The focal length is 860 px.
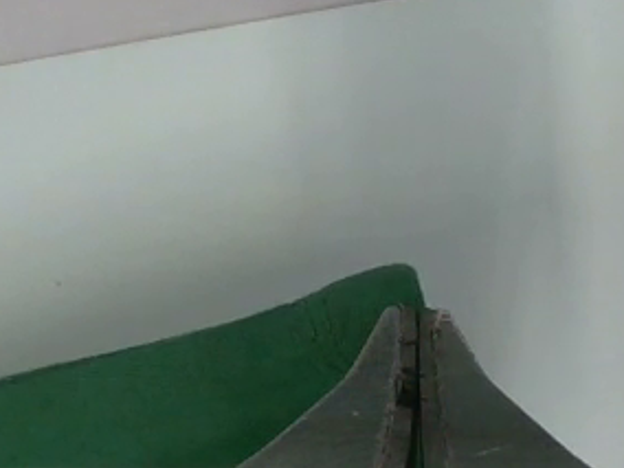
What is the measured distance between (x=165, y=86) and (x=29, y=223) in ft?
0.221

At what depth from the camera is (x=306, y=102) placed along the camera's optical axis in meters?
0.280

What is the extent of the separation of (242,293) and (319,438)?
189mm

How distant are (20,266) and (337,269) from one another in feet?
0.377

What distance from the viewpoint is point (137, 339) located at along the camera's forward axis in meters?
0.289

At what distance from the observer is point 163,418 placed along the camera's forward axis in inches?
9.22

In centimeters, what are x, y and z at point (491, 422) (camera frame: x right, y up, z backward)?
(2.0, -2.1, -9.3)

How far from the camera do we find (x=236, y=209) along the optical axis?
0.930 ft

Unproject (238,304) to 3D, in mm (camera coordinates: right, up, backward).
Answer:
(-23, -22, -278)

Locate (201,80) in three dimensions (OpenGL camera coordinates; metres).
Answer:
(-0.037, 0.052, -0.296)

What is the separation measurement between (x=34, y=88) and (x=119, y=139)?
1.64 inches

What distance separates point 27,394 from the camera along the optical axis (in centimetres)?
25.1

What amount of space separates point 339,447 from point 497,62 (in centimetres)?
19.5

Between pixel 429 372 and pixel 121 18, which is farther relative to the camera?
pixel 121 18

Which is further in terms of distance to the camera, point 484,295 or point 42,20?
point 42,20

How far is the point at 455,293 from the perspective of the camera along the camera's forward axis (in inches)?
9.98

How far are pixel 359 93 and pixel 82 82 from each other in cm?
10.3

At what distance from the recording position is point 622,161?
24.2 cm

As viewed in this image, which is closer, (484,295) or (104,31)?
(484,295)

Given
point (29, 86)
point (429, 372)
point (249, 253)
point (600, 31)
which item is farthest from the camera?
point (29, 86)

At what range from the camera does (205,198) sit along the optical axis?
28.8cm

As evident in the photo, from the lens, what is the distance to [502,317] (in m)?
0.248

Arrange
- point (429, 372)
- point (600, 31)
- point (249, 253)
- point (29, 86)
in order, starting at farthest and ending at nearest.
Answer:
1. point (29, 86)
2. point (249, 253)
3. point (600, 31)
4. point (429, 372)
